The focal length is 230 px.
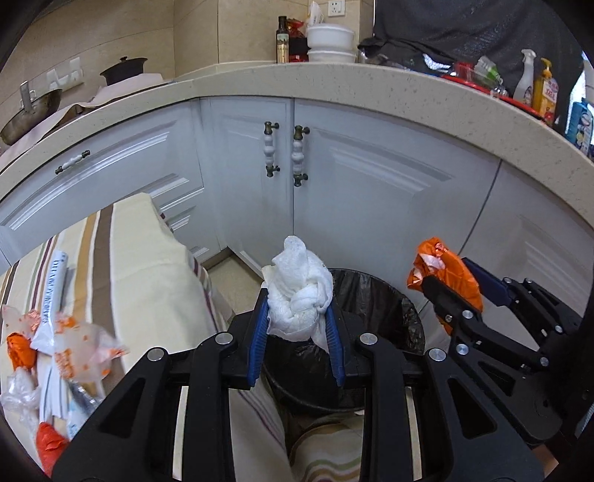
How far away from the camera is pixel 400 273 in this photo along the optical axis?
37.9 centimetres

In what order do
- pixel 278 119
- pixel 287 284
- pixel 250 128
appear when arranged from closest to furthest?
pixel 287 284, pixel 278 119, pixel 250 128

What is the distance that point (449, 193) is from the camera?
253 millimetres

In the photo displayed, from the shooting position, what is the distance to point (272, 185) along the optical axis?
1.692 feet

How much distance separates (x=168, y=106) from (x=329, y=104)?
1.619 ft

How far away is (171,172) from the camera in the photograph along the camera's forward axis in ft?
2.06

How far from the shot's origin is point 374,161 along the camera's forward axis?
12.40 inches

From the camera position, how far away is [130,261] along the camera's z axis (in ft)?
0.68

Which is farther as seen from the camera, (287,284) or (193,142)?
(193,142)

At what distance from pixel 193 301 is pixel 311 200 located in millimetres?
319

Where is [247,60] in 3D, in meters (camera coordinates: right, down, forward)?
(-0.187, -0.664, 0.640)

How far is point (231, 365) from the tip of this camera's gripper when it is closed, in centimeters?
6.8

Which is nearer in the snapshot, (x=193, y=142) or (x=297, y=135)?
(x=297, y=135)

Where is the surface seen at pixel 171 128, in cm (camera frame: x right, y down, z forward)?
(-37.5, -33.2, 54.7)

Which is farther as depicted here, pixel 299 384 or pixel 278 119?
pixel 278 119

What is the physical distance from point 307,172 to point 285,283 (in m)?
0.35

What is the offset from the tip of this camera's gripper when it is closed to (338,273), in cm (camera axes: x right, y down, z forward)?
(7.9, 3.1, 30.6)

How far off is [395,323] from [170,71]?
1375 mm

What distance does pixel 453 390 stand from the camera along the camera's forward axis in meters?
0.05

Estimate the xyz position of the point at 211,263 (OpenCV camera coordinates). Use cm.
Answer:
(-38.4, 10.8, 96.8)

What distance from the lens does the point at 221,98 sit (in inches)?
19.18

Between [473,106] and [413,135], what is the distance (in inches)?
3.91

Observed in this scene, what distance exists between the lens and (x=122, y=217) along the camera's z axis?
276 millimetres

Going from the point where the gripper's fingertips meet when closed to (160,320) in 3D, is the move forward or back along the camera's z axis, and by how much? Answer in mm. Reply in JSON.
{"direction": "forward", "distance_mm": 29}

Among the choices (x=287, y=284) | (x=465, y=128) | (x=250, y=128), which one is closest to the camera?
(x=287, y=284)

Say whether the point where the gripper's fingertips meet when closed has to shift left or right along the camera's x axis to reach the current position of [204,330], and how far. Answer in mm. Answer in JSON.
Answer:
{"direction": "left", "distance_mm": 81}

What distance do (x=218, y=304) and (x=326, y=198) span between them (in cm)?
26.8
